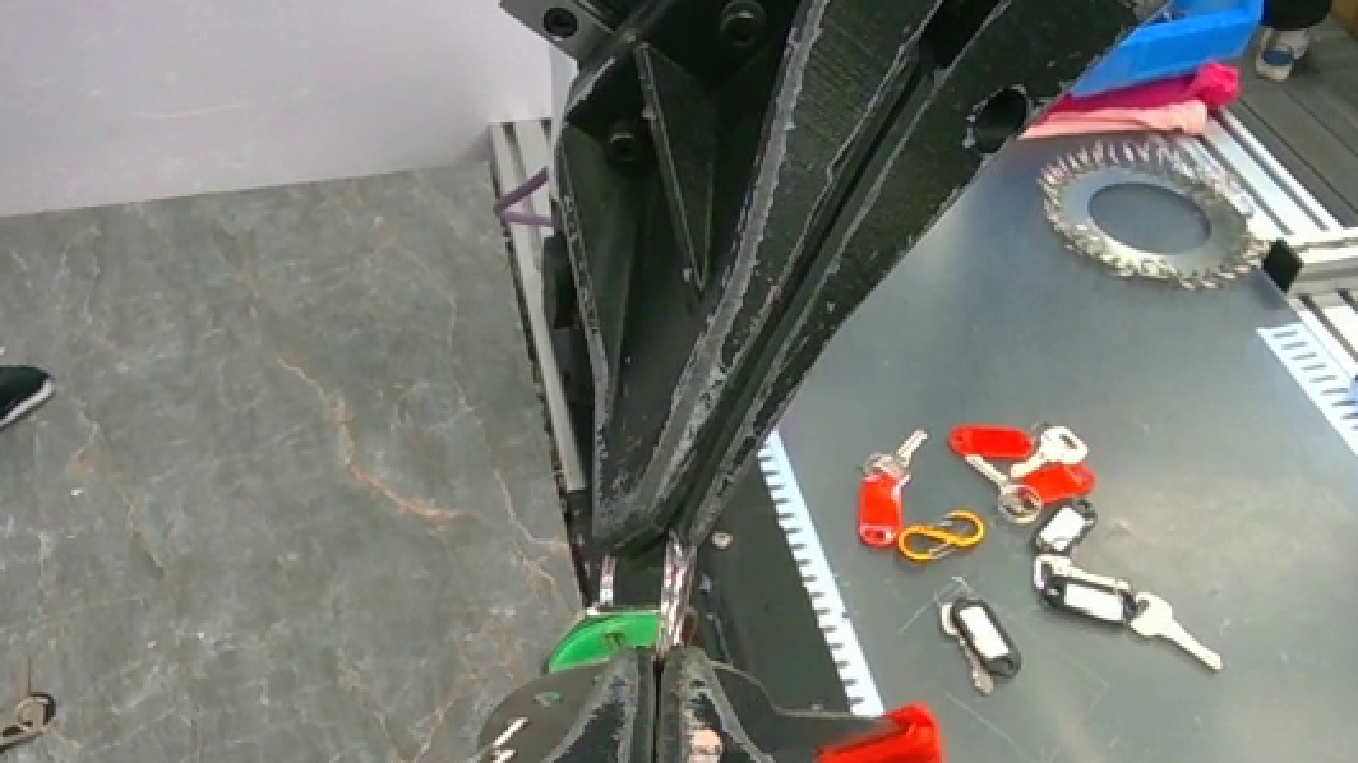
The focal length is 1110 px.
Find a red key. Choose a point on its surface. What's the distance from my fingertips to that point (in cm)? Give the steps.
Where the fingertips would meet: pixel (658, 675), depth ≈ 14.9 cm
Red key: pixel (976, 442), depth ≈ 64.4 cm
Ahead = object depth − fingertip depth = 64.4 − 14.9 = 49.5 cm
Right of the fingertips ≈ 17.9 cm
Down from the fingertips ≈ -7.4 cm
Distance = √(ahead² + right² + down²) = √(49.5² + 17.9² + (-7.4)²) = 53.2 cm
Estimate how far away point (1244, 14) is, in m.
0.830
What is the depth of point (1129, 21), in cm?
14.9
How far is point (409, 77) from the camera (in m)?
0.806
